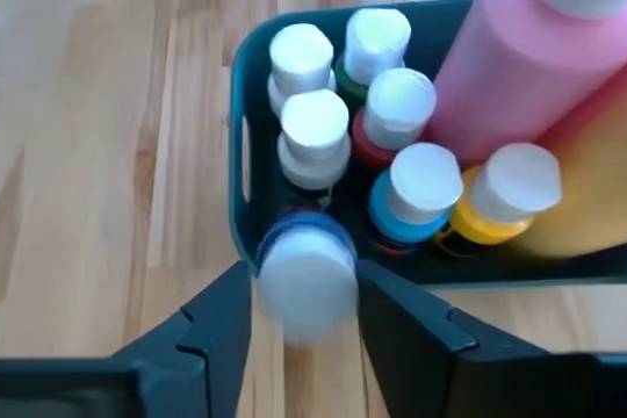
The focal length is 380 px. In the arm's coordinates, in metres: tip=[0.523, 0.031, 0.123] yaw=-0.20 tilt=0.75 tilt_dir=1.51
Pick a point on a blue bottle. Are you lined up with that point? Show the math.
Blue bottle: pixel (303, 266)
Spot straight below the gripper: (309, 273)
Gap right in the picture ≈ -0.002 m
Gap up in the picture ≈ -0.001 m
Picture right, in the arm's axes = (cos(yaw), sin(yaw)) = (cos(-0.20), sin(-0.20)) = (0.980, -0.199)
Picture up, in the arm's axes = (-sin(yaw), cos(yaw)) = (0.199, 0.980)
Move = gap right · picture right + gap up · picture up = -0.002 · (0.980, -0.199) + (-0.001) · (0.199, 0.980) = (-0.002, -0.001) m
New position = tip + move = (0.523, 0.031) + (-0.002, -0.001) = (0.521, 0.030) m
Distance to move = √((-0.002)² + (-0.001)²) = 0.002 m
Lined up (within 0.02 m)? 0.002 < 0.02, so yes
